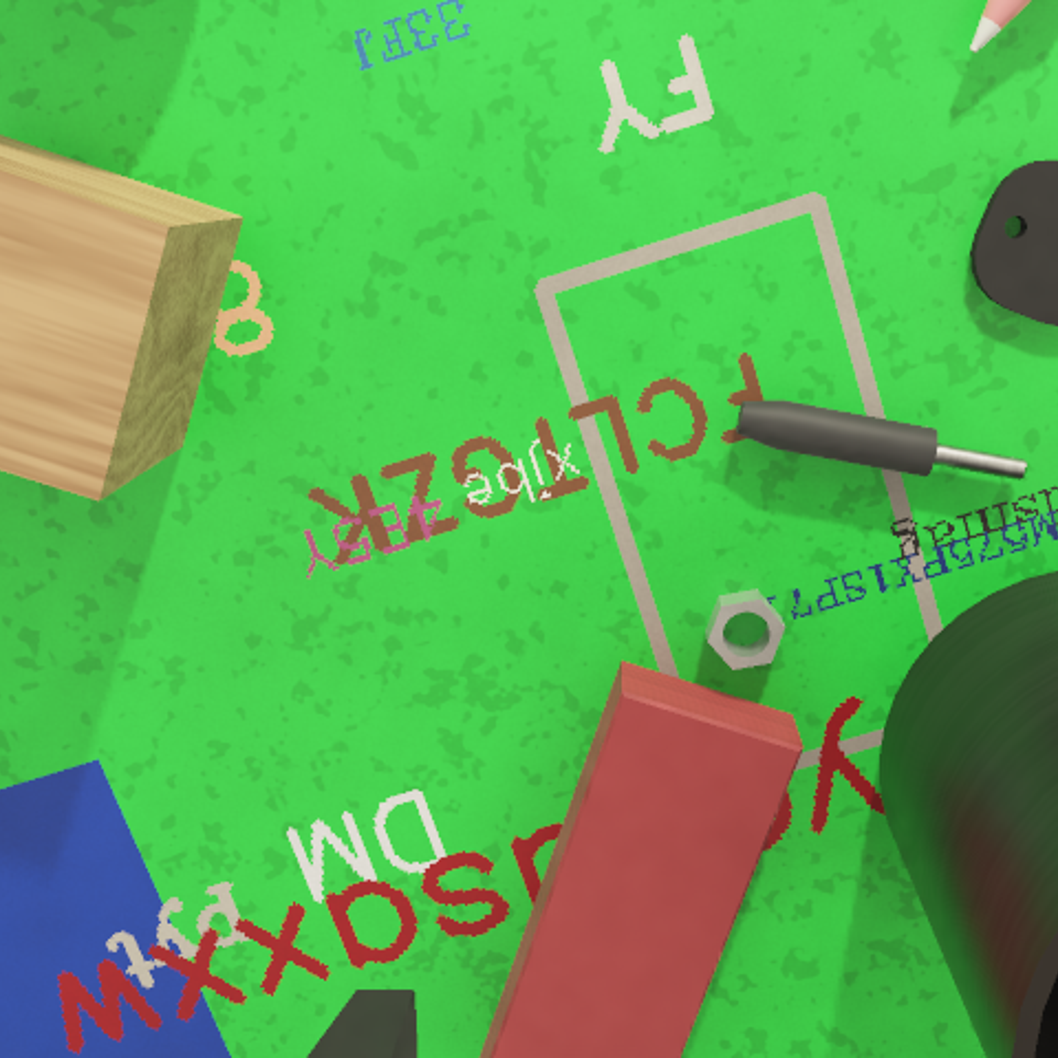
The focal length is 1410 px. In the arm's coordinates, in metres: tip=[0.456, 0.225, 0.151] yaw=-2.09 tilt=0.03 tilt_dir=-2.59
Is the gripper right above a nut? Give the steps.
Nut: pixel (750, 651)
Spot straight below the gripper: (686, 621)
Error right in the image ≈ 0.012 m
Error up in the image ≈ -0.005 m
Image right, in the arm's axes = (cos(yaw), sin(yaw)) = (cos(-2.09), sin(-2.09)) = (-0.496, -0.868)
Image up, in the arm's axes = (-sin(yaw), cos(yaw)) = (0.868, -0.496)
Move = error right · image right + error up · image up = 0.012 · (-0.496, -0.868) + (-0.005) · (0.868, -0.496) = (-0.010, -0.008) m
New position = tip + move = (0.456, 0.225) + (-0.010, -0.008) = (0.446, 0.217) m
Length of the move = √((-0.010)² + (-0.008)²) = 0.013 m
Lined up (within 0.02 m)? 0.013 < 0.02, so yes
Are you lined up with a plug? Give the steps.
Plug: pixel (865, 439)
Spot straight below the gripper: (686, 621)
Error right in the image ≈ 0.031 m
Error up in the image ≈ 0.037 m
Image right, in the arm's axes = (cos(yaw), sin(yaw)) = (cos(-2.09), sin(-2.09)) = (-0.496, -0.868)
Image up, in the arm's axes = (-sin(yaw), cos(yaw)) = (0.868, -0.496)
Move = error right · image right + error up · image up = 0.031 · (-0.496, -0.868) + 0.037 · (0.868, -0.496) = (0.017, -0.045) m
New position = tip + move = (0.456, 0.225) + (0.017, -0.045) = (0.473, 0.180) m
Length of the move = √(0.017² + (-0.045)²) = 0.048 m
Lined up (within 0.02 m)? 0.048 ≥ 0.02, so no
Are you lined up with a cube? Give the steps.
Cube: pixel (23, 309)
Spot straight below the gripper: (686, 621)
Error right in the image ≈ -0.101 m
Error up in the image ≈ 0.064 m
Image right, in the arm's axes = (cos(yaw), sin(yaw)) = (cos(-2.09), sin(-2.09)) = (-0.496, -0.868)
Image up, in the arm's axes = (-sin(yaw), cos(yaw)) = (0.868, -0.496)
Move = error right · image right + error up · image up = -0.101 · (-0.496, -0.868) + 0.064 · (0.868, -0.496) = (0.106, 0.056) m
New position = tip + move = (0.456, 0.225) + (0.106, 0.056) = (0.562, 0.281) m
Length of the move = √(0.106² + 0.056²) = 0.120 m
Lined up (within 0.02 m)? 0.120 ≥ 0.02, so no
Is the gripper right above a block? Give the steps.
Block: pixel (646, 871)
Spot straight below the gripper: (686, 621)
Error right in the image ≈ -0.009 m
Error up in the image ≈ -0.043 m
Image right, in the arm's axes = (cos(yaw), sin(yaw)) = (cos(-2.09), sin(-2.09)) = (-0.496, -0.868)
Image up, in the arm's axes = (-sin(yaw), cos(yaw)) = (0.868, -0.496)
Move = error right · image right + error up · image up = -0.009 · (-0.496, -0.868) + (-0.043) · (0.868, -0.496) = (-0.033, 0.029) m
New position = tip + move = (0.456, 0.225) + (-0.033, 0.029) = (0.423, 0.254) m
Length of the move = √((-0.033)² + 0.029²) = 0.044 m
Lined up (within 0.02 m)? 0.044 ≥ 0.02, so no
